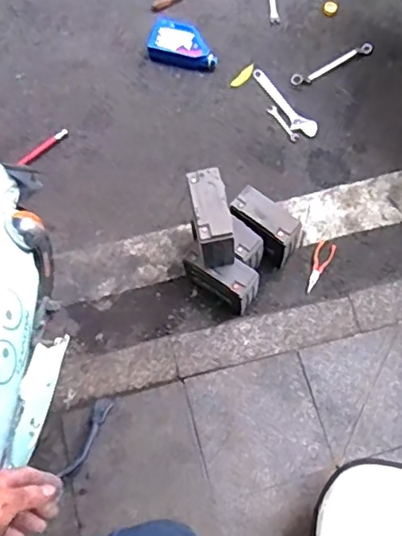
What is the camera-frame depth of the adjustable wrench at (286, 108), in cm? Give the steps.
Edges: (252, 74), (316, 135)
Actual span across the line of sight ≈ 26.7 cm
Span in the image = √((316 − 252)² + (135 − 74)²) = 88 px
Focal length ≈ 580 px
Distance from the camera = focal length × actual span / span in the image = 580 × 26.7 / 88 = 176.0 cm
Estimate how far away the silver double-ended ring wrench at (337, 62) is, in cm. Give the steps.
Edges: (290, 83), (373, 47)
Actual span across the line of sight ≈ 28.7 cm
Span in the image = √((373 − 290)² + (83 − 47)²) = 90 px
Distance from the camera = focal length × actual span / span in the image = 580 × 28.7 / 90 = 185.0 cm
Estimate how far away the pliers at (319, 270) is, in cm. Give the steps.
Edges: (332, 243), (306, 292)
Actual span across the line of sight ≈ 15.2 cm
Span in the image = √((332 − 306)² + (292 − 243)²) = 55 px
Distance from the camera = focal length × actual span / span in the image = 580 × 15.2 / 55 = 160.3 cm
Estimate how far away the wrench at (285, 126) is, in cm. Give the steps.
Edges: (269, 106), (297, 141)
Actual span across the line of sight ≈ 13.3 cm
Span in the image = √((297 − 269)² + (141 − 106)²) = 45 px
Distance from the camera = focal length × actual span / span in the image = 580 × 13.3 / 45 = 171.4 cm
